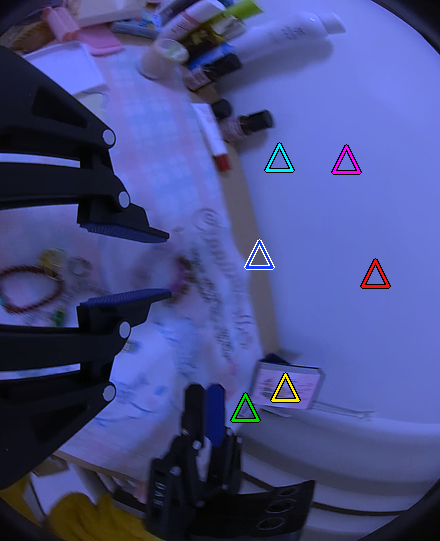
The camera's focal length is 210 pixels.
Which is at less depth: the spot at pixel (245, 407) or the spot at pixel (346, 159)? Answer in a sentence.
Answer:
Of the spot at pixel (245, 407) and the spot at pixel (346, 159), nearest the camera position is the spot at pixel (346, 159).
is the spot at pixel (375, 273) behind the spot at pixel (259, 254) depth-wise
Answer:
no
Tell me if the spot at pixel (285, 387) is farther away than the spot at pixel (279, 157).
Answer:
yes
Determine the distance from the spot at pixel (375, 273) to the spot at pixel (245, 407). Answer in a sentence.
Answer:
Going straight from the spot at pixel (375, 273) to the spot at pixel (245, 407) covers 43.0 centimetres.
